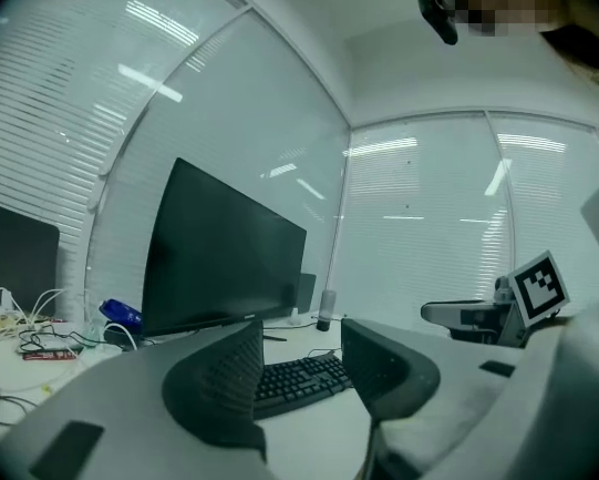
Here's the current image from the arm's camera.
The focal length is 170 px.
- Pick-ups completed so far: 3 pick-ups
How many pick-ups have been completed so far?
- 3 pick-ups
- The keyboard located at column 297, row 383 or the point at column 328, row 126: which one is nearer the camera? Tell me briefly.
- The keyboard located at column 297, row 383 is closer.
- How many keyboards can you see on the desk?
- There is one keyboard on the desk.
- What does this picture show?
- It shows a gripper's view of an office desk with a computer screen and keyboard, surrounded by glass walls with blinds.
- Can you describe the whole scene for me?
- A white desk in a room with glass partitions and blinds holds a large dark monitor, a black keyboard and a tangle of cables on the left. Two gripper fingers with black ridged pads reach in from the bottom, and a black-and-white square marker is mounted on a device at the right. Ceiling lights reflect in the glass.
